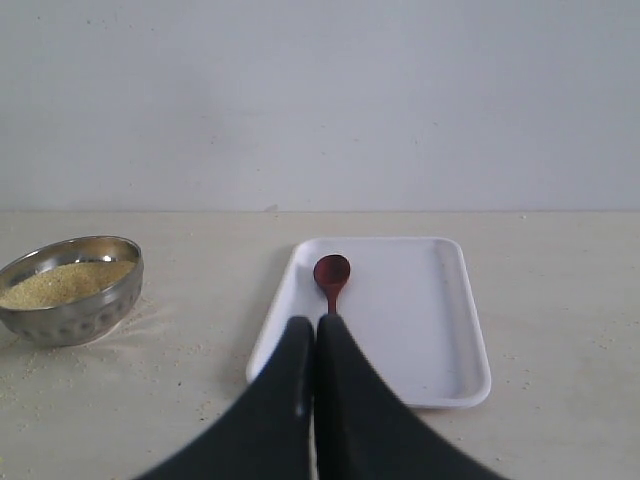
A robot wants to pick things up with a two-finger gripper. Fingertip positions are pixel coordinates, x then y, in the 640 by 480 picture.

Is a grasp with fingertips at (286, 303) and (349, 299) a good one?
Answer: No

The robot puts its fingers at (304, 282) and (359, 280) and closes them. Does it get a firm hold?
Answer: Yes

